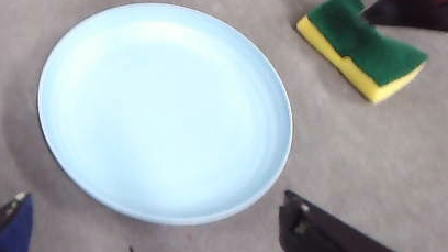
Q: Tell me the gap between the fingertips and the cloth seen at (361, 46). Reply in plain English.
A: Around 379 millimeters to the cloth seen at (361, 46).
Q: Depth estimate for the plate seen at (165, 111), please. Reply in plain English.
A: 408 millimeters from the camera.
